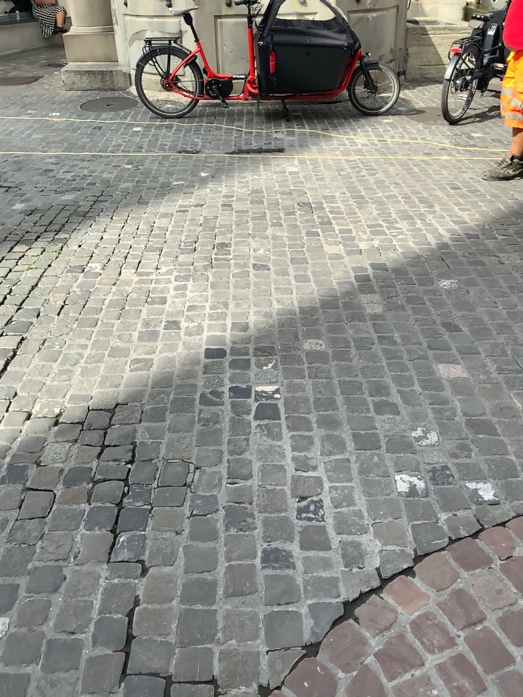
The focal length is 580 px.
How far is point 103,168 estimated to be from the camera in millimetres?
4910

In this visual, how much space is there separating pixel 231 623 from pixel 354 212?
2.95 m

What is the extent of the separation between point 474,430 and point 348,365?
572mm

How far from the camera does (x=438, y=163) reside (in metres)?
4.76

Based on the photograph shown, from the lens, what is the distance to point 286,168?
15.6 ft

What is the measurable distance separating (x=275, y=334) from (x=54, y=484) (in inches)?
45.7

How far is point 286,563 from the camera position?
1.65 metres

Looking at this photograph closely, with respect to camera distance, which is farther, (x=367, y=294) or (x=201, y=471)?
(x=367, y=294)

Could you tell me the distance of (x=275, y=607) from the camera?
1.53m

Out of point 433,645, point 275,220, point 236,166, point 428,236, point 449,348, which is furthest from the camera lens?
point 236,166

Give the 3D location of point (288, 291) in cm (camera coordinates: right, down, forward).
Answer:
(15, -26, 298)

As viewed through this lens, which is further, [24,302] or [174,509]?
[24,302]

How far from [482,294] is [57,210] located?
288 centimetres

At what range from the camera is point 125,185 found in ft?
14.8

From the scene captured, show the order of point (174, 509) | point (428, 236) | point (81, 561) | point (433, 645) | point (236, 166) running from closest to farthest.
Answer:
point (433, 645)
point (81, 561)
point (174, 509)
point (428, 236)
point (236, 166)

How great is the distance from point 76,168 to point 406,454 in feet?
13.2

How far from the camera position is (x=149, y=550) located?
1.69m

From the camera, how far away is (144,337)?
265 cm

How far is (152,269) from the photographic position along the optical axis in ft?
10.6

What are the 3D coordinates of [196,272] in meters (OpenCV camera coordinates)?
(-0.35, -0.38, 3.17)

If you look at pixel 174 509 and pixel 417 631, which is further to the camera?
pixel 174 509

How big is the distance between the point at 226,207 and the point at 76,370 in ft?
6.41

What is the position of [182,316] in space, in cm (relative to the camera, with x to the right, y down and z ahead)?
(-38, -12, 280)
